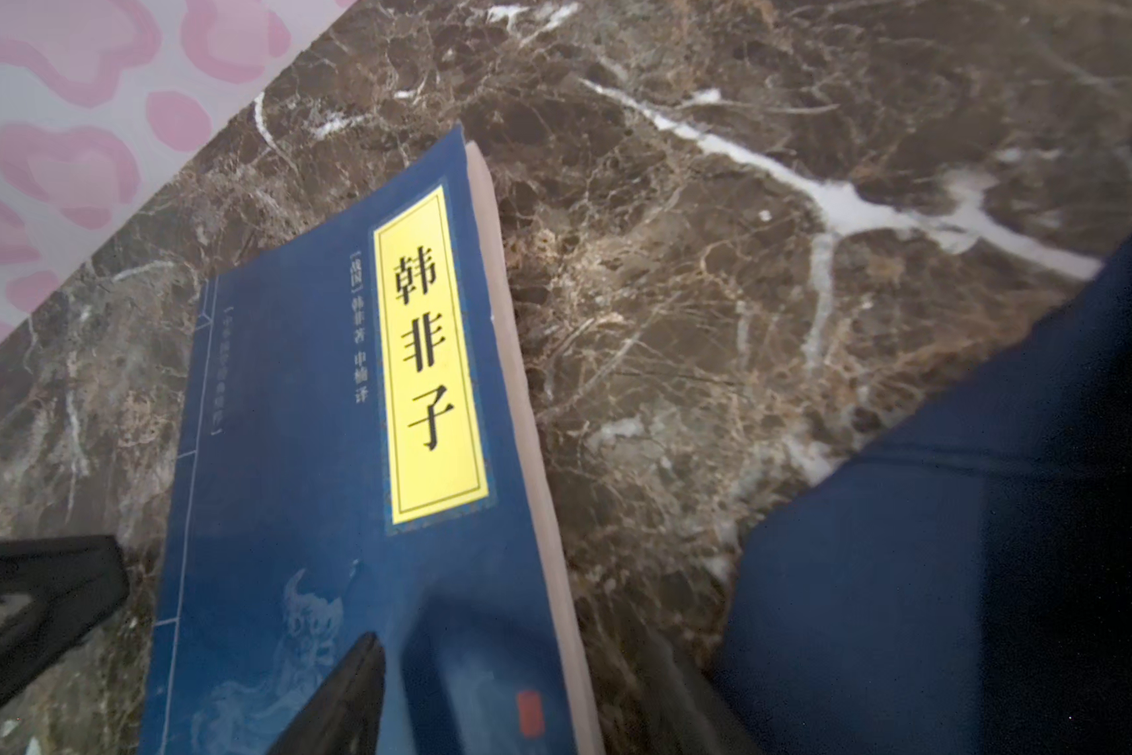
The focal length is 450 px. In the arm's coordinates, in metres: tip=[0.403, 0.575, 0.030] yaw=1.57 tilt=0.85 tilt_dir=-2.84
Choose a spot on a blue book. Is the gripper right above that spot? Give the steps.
Blue book: pixel (361, 508)
Going straight down, the gripper lands at: (504, 622)
Offset right in the picture ≈ -0.044 m
Offset up in the picture ≈ 0.023 m
Picture right, in the arm's axes = (cos(yaw), sin(yaw)) = (cos(1.57), sin(1.57)) = (0.001, 1.000)
Picture up, in the arm's axes = (-sin(yaw), cos(yaw)) = (-1.000, 0.001)
Move = offset right × picture right + offset up × picture up = -0.044 × (0.001, 1.000) + 0.023 × (-1.000, 0.001) = (-0.023, -0.044) m
New position = tip + move = (0.403, 0.575) + (-0.023, -0.044) = (0.380, 0.531) m
Distance to move = √((-0.023)² + (-0.044)²) = 0.050 m
Lined up (within 0.02 m)? 0.050 ≥ 0.02, so no
